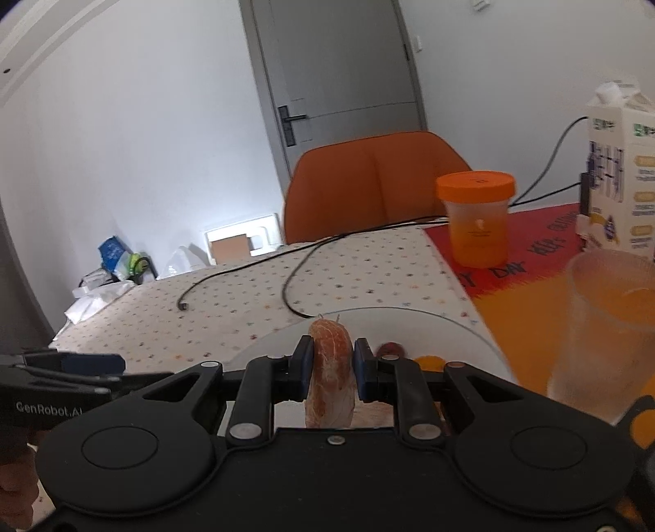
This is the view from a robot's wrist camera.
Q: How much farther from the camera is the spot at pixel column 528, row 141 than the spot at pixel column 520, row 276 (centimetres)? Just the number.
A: 43.0
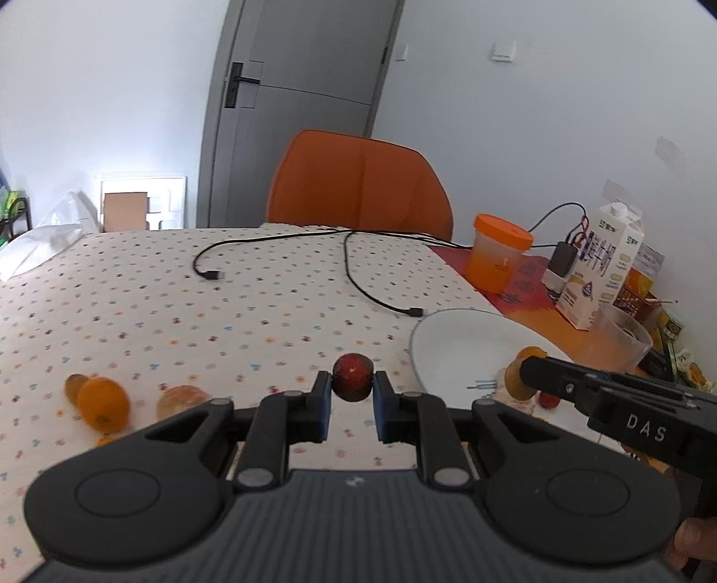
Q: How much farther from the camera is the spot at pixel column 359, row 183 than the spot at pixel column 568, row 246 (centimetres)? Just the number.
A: 21.6
